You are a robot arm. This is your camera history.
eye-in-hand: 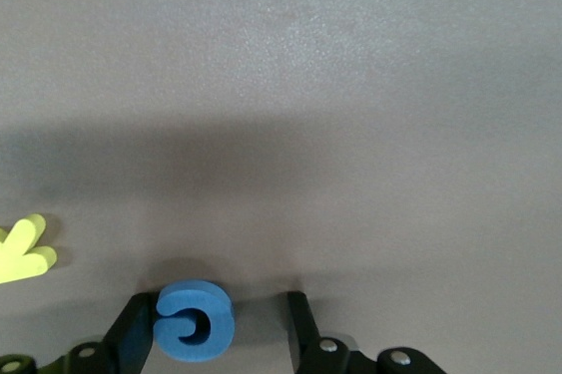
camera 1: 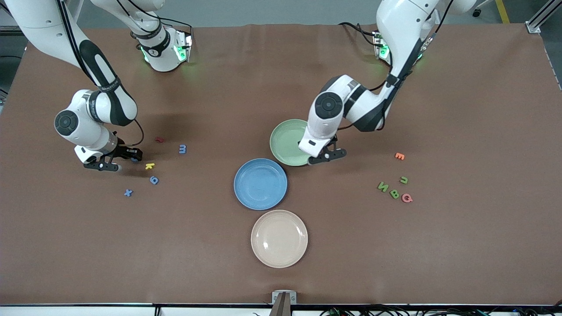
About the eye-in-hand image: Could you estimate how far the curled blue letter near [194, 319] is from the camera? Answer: 15.0 cm
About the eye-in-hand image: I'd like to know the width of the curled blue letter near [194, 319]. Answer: 3.1 cm
